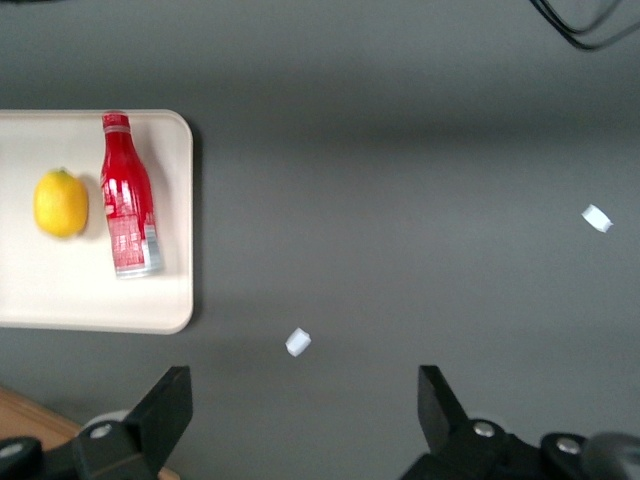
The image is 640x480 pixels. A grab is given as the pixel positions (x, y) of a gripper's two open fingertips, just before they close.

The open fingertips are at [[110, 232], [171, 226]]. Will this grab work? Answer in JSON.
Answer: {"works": true}

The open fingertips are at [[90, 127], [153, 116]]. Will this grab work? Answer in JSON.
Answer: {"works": false, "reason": "off_balance"}

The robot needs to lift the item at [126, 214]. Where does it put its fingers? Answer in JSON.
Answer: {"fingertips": [[102, 205], [169, 200]]}

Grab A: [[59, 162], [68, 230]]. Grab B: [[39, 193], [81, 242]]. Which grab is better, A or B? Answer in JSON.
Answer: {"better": "B", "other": "finger_hits_object"}

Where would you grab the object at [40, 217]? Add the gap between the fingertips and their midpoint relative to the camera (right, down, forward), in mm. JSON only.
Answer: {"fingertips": [[62, 241], [71, 167]], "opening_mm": 90, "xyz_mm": [-311, -43, 460]}

